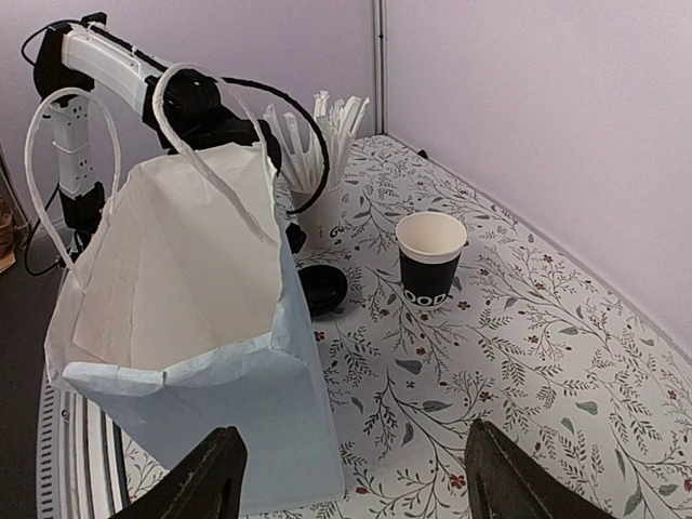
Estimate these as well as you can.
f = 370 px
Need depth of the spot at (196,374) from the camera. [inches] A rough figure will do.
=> I'd say 5 in.
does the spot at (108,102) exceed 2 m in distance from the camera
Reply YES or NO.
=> NO
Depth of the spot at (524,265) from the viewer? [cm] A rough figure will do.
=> The spot at (524,265) sits about 54 cm away.
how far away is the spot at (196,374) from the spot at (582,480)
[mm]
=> About 385 mm.
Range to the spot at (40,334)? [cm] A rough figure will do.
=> 46 cm, roughly.
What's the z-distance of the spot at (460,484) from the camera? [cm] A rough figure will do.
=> About 30 cm from the camera.
